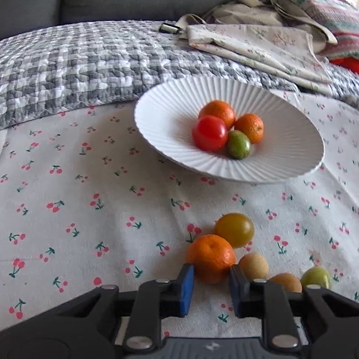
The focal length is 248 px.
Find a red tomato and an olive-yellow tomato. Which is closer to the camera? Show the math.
Red tomato: at (209, 133), depth ~ 24.4 cm
Olive-yellow tomato: at (235, 230), depth ~ 19.1 cm
Compare the depths: 19.1 < 24.4
Answer: olive-yellow tomato
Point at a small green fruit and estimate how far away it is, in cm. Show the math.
Position in the image: (239, 144)
Opposite edges: (226, 142), (251, 148)
Span in the image = sqrt((251 - 226)**2 + (148 - 142)**2) = 26 px
Real span ~ 2.8 cm
Depth = focal length * real span / span in the image = 248 * 2.8 / 26 = 26.7 cm
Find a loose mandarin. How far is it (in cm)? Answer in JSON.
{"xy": [210, 258], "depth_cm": 16.0}
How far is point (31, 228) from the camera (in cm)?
17.5
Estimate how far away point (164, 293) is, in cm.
10.2
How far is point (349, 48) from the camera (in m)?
0.482
